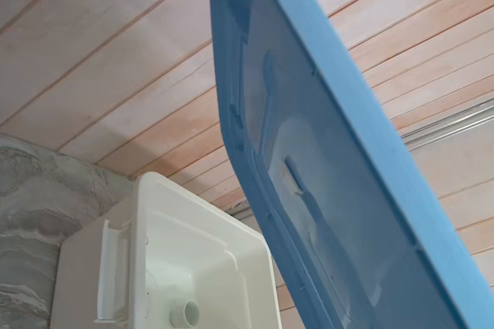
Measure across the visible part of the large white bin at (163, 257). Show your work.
Real size ≈ 33.6 cm
Edges: (55, 286), (274, 283)
Apparent size = sqrt((274 - 55)^2 + (286 - 283)^2) = 219 px
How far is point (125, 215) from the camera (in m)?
0.39
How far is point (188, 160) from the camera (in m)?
0.64
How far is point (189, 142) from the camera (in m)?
0.59
